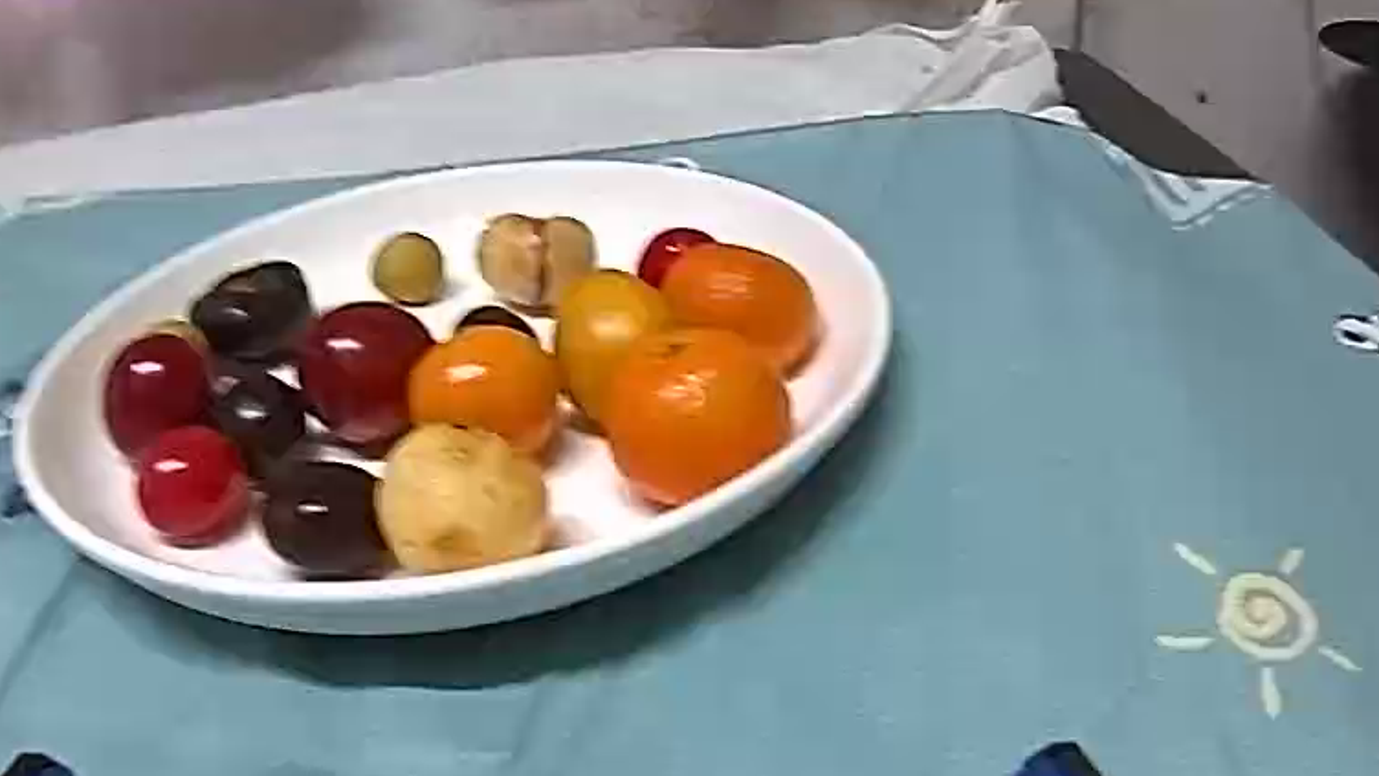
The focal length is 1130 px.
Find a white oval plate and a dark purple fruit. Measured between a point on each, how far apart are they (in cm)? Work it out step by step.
White oval plate: pixel (279, 598), depth ≈ 22.3 cm
Dark purple fruit: pixel (319, 507), depth ≈ 25.9 cm
Gap across the image ≈ 1.7 cm
Depth gap = 25.9 − 22.3 = 3.6 cm
Distance = √(gap across the image² + depth gap²) = √(1.7² + 3.6²) = 4.0 cm
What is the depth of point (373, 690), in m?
0.243
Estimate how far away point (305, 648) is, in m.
0.256
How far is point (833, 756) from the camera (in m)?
0.208
